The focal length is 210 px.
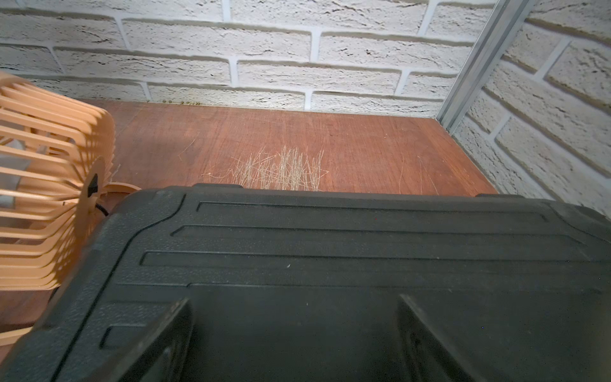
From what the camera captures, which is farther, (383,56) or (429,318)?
(383,56)

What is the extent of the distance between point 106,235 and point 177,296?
6.4 centimetres

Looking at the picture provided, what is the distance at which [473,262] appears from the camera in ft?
0.428

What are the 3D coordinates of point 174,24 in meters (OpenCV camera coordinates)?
(-0.190, -0.239, 0.336)

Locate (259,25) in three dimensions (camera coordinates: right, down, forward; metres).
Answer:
(-0.057, -0.242, 0.343)

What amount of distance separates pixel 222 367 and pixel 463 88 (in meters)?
0.506

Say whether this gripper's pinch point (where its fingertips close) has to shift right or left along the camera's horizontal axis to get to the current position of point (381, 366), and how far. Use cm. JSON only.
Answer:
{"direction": "right", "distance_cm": 3.7}

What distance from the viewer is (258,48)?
0.362 meters

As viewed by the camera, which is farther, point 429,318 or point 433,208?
point 433,208

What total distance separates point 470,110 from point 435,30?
148 millimetres

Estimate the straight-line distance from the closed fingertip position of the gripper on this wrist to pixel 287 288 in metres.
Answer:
0.019

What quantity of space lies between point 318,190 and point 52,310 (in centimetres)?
22.4

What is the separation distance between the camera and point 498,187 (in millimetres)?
341

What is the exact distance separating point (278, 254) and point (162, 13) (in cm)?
39.9

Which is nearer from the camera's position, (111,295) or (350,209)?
(111,295)

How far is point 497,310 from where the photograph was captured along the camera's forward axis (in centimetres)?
11.1

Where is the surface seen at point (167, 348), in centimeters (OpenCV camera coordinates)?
(-4.2, 4.9, 7.0)

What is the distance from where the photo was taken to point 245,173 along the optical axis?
0.277m

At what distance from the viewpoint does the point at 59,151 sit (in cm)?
13.0

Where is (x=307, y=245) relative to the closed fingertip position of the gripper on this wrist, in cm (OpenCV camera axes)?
(0.7, -1.8, 3.7)

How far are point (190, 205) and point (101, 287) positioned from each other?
0.060 meters

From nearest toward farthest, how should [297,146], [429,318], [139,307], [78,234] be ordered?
1. [429,318]
2. [139,307]
3. [78,234]
4. [297,146]

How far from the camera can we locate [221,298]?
0.357 ft

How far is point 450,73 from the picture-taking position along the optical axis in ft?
1.270

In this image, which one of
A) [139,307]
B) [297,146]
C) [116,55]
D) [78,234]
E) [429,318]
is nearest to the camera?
[429,318]

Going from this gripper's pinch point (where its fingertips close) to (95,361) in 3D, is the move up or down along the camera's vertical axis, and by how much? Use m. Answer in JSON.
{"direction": "down", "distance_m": 0.018}

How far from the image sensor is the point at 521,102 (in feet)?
1.020
